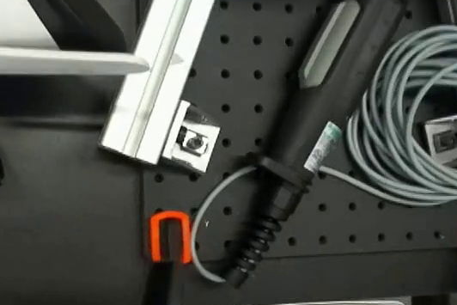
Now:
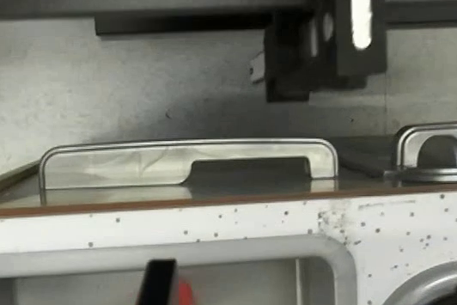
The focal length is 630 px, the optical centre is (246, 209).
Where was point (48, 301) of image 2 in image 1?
out of view
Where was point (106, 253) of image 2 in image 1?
out of view
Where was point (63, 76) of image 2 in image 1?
out of view
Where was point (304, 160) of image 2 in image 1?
out of view
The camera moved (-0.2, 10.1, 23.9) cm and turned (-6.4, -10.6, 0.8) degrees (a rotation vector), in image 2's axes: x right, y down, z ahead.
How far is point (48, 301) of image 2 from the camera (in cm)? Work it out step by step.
Match in image 1: out of view, so can't triangulate
Estimated depth ≈ 45.6 cm
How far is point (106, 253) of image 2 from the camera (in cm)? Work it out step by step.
Match in image 1: out of view, so can't triangulate
Estimated depth ≈ 38.6 cm
